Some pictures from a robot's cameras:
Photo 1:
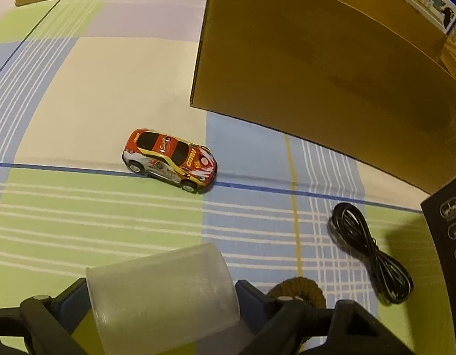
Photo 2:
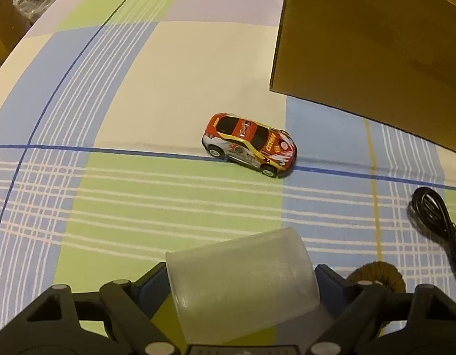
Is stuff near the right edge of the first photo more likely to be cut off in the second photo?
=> yes
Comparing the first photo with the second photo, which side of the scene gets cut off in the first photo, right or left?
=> left
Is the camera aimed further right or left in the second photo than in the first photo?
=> left
